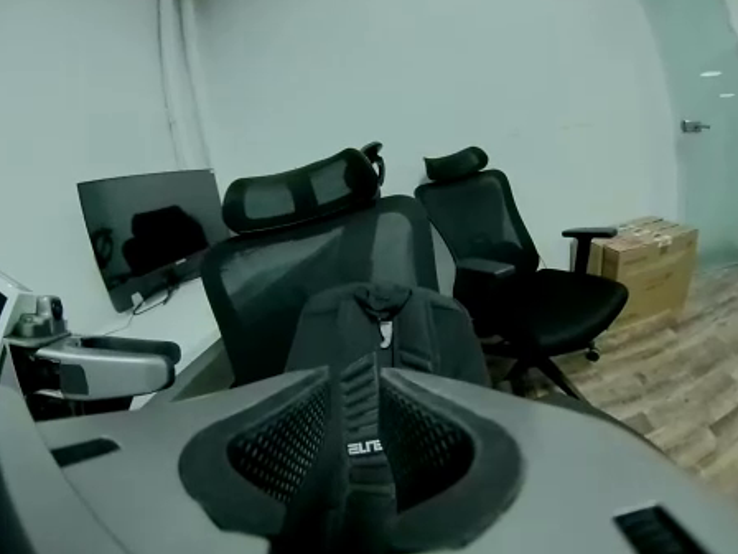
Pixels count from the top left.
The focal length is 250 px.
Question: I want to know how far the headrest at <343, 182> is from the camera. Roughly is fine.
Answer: 61 cm

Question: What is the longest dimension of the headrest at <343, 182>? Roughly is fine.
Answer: 38 cm

